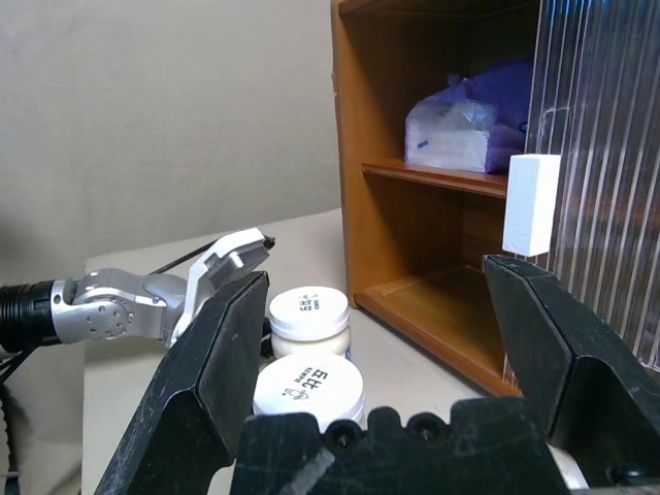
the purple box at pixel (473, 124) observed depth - 30.5 centimetres.
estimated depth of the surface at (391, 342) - 37.8 centimetres.
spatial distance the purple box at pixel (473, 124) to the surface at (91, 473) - 34.7 centimetres.
